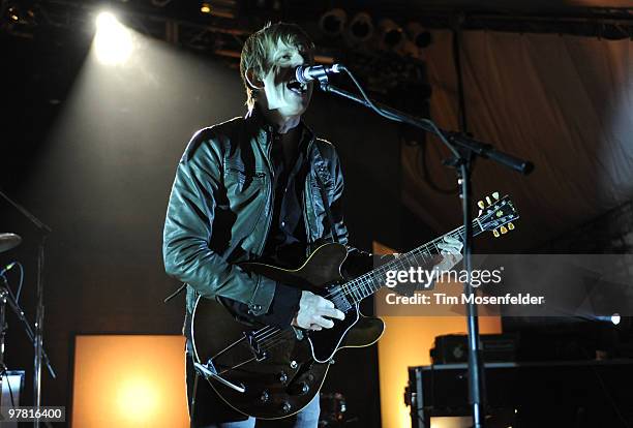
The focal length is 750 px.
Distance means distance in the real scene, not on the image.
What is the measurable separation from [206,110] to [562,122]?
3.80 metres

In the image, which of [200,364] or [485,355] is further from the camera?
[485,355]

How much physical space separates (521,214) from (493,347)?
463cm

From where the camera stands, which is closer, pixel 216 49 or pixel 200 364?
pixel 200 364

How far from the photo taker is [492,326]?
900 centimetres

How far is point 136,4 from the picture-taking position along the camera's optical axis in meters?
6.50

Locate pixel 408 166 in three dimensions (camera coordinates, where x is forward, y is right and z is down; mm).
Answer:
(9891, 1200, -617)

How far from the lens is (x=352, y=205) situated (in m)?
7.55

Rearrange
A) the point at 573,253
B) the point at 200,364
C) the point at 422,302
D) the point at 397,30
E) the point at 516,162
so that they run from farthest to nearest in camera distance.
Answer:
the point at 573,253
the point at 422,302
the point at 397,30
the point at 200,364
the point at 516,162

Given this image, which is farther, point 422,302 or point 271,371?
point 422,302

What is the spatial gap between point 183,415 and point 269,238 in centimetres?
424

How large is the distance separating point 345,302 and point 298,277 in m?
0.22

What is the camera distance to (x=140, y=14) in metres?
6.54

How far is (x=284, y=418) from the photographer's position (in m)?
2.65

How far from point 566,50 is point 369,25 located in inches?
80.6

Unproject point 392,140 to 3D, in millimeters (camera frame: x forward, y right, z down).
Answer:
(8188, 825, -802)

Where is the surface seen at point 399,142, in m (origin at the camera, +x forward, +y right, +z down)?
(8.23, 0.91, -0.78)

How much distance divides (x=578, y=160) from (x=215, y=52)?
420cm

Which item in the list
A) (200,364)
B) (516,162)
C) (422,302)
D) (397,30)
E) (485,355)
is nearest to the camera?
(516,162)

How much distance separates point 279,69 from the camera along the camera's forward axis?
112 inches

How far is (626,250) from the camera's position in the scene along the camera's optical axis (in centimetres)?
963

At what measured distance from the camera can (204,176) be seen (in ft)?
8.77

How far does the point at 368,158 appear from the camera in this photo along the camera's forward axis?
7852 mm
